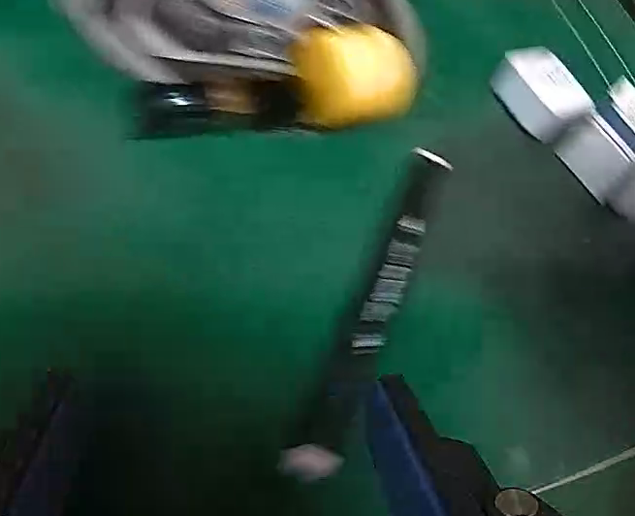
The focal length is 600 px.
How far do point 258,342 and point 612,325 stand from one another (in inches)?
7.03

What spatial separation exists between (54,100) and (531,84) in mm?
235

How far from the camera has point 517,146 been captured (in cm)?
30.2

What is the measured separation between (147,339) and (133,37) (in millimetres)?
142

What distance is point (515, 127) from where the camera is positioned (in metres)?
0.309

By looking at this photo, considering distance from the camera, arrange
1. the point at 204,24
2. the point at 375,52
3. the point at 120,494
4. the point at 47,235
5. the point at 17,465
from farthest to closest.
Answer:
the point at 204,24
the point at 375,52
the point at 47,235
the point at 120,494
the point at 17,465

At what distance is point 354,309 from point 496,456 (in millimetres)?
79

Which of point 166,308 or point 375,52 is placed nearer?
point 166,308

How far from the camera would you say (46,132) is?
205 mm

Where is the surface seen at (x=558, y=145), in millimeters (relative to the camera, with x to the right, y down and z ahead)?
(139, -61, 316)

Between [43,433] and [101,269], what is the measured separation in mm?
107

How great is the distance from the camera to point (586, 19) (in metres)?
0.434

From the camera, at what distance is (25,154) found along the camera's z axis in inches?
7.77

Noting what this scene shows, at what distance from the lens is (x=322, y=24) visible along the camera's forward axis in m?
0.293

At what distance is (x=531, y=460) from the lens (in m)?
0.214

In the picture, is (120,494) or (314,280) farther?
(314,280)

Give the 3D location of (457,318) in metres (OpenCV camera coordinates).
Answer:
(0.056, 0.024, 0.232)

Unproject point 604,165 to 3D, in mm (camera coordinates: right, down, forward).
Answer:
(156, -47, 292)

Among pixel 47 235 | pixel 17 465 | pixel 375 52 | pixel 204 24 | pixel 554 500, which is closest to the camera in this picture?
pixel 17 465

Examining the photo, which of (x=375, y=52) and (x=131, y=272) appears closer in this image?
(x=131, y=272)

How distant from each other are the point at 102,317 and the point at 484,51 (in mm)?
274

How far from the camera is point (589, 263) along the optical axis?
0.281m

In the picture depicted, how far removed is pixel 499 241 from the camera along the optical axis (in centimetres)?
26.2
